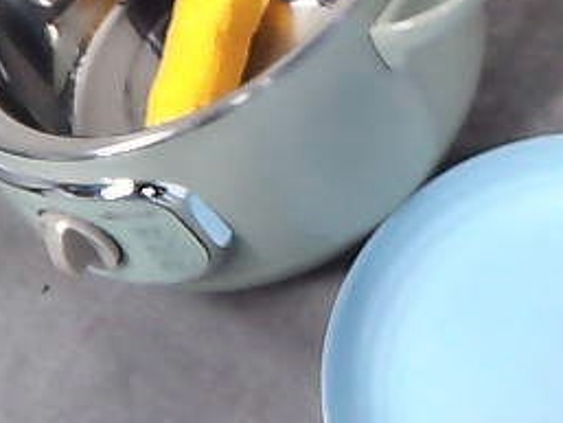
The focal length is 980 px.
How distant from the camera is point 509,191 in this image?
439 mm

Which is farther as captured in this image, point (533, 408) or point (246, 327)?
point (246, 327)

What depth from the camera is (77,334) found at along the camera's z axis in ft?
1.670

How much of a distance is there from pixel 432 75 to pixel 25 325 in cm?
25.7

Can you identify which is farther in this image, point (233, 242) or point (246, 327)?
point (246, 327)

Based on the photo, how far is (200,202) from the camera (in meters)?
0.393

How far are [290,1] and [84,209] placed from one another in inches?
7.04

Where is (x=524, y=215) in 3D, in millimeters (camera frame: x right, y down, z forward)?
(107, 2, 437)

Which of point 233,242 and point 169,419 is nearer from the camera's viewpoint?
point 233,242

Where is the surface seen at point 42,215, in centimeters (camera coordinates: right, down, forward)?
(-10.0, 0.2, 41.6)

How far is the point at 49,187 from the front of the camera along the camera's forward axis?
1.315 feet

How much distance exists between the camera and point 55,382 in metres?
0.499

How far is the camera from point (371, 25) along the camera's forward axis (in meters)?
0.371

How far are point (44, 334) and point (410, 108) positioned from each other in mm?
232

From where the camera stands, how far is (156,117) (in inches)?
17.81

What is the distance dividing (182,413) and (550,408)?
166 millimetres

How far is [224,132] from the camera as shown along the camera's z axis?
14.51 inches

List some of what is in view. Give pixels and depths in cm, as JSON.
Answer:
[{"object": "open steamer", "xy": [303, 154], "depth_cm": 39.1}]
